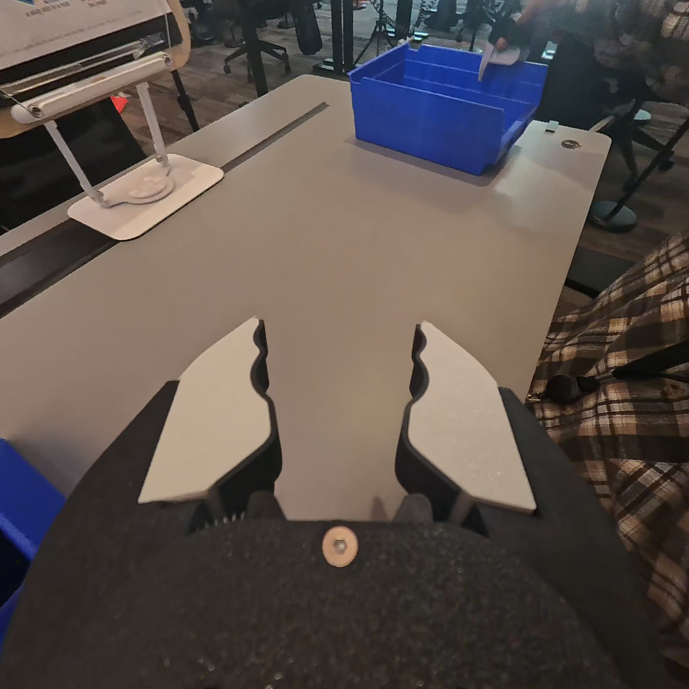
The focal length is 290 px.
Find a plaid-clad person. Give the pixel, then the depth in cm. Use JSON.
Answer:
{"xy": [618, 391], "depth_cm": 25.8}

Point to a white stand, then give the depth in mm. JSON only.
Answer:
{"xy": [144, 190], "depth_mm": 497}

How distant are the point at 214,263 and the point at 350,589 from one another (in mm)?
440

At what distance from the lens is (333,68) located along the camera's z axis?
280.8 centimetres

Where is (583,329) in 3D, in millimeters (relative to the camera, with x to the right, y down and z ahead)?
(279, -18, 343)

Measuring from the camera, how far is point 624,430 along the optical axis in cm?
24.6

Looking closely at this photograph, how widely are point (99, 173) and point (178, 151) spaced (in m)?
0.726

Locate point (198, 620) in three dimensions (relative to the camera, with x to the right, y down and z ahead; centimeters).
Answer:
(-2.0, 3.9, 4.1)

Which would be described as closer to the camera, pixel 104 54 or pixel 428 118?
pixel 104 54

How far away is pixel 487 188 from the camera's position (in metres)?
0.495

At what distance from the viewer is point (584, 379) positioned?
0.285 metres

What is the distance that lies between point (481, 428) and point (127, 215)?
0.597 m

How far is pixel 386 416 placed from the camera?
11.46 inches

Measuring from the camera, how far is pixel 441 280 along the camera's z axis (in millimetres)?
386

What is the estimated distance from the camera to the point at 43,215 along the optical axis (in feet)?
1.585

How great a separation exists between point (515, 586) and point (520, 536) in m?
0.012

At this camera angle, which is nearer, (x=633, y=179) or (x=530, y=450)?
(x=530, y=450)

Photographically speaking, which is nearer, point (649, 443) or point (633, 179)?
point (649, 443)

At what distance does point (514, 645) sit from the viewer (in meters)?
0.040
